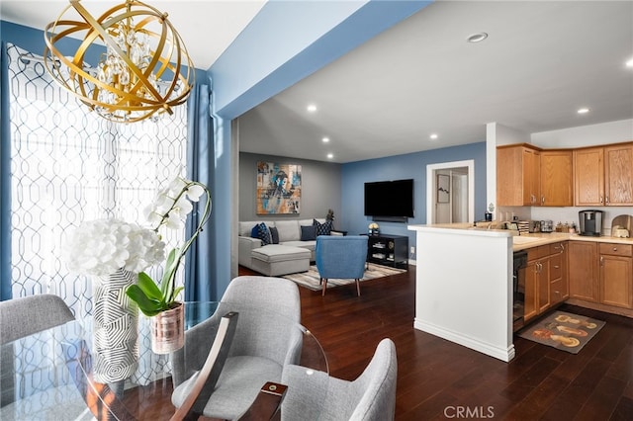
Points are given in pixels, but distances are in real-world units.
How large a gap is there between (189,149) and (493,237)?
284 centimetres

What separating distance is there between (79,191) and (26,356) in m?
1.36

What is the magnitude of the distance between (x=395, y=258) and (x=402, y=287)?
58.4 inches

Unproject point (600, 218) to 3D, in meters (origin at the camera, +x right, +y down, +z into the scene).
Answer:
(3.94, 0.12, 4.19)

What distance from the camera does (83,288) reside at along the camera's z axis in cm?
234

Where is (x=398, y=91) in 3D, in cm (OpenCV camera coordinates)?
(86, -125, 318)

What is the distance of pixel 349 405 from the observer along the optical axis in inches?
40.6

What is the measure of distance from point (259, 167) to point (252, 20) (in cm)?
490

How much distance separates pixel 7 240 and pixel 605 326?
5492 millimetres

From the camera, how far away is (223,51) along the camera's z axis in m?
2.59

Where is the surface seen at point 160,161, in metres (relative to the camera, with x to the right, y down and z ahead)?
(-1.37, -0.43, 2.65)

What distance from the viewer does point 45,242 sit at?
2201 mm

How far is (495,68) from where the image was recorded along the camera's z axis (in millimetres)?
2604

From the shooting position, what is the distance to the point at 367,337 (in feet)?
9.81

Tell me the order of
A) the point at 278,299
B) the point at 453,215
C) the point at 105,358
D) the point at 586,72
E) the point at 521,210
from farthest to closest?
the point at 453,215, the point at 521,210, the point at 586,72, the point at 278,299, the point at 105,358

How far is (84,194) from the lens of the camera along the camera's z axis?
7.63 feet

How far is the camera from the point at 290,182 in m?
7.43

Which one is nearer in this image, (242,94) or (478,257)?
(242,94)

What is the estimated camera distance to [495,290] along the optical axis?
2670 mm

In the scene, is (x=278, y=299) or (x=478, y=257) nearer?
(x=278, y=299)

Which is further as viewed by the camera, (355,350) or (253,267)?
(253,267)

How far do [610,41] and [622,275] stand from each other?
290 centimetres

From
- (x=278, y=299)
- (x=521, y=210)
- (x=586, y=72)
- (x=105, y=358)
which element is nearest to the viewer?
(x=105, y=358)
